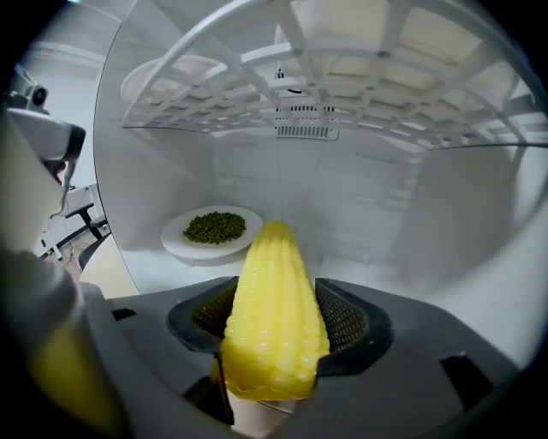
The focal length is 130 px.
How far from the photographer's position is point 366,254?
0.17 m

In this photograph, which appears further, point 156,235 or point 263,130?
point 263,130

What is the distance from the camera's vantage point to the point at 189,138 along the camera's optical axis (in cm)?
17.7

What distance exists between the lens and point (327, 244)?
19.4 centimetres

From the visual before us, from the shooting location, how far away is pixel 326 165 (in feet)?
0.55

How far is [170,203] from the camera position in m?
0.18

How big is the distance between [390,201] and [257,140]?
223mm

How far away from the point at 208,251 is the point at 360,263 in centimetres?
19.5

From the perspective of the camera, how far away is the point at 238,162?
0.22 meters

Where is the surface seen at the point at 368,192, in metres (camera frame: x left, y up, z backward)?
(-0.129, 0.033, -0.153)

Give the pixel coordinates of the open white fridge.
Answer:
[412, 214]

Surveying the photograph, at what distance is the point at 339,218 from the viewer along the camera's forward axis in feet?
0.59

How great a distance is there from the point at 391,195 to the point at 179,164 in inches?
12.71

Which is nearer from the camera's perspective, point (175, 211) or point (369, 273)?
point (369, 273)

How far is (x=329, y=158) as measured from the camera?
16.5 centimetres

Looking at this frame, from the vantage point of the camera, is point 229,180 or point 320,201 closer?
point 320,201

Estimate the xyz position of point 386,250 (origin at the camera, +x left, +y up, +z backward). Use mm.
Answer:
(-166, -51, -153)

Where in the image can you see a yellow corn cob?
(275, 291)

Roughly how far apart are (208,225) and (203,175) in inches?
4.37
